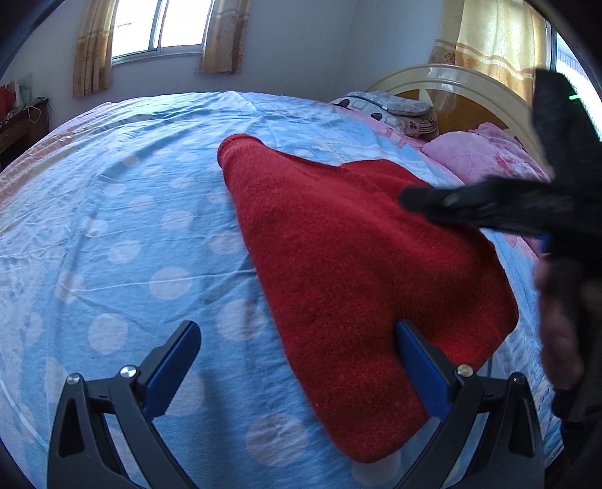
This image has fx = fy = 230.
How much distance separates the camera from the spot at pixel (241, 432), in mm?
83 mm.
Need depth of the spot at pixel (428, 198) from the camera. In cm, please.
11.2 cm.
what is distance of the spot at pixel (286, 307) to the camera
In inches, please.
4.2 in.
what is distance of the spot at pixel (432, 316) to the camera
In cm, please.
10.9 cm.
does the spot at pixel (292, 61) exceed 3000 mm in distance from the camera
No.
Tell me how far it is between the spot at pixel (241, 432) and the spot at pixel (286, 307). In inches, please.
2.6 in.
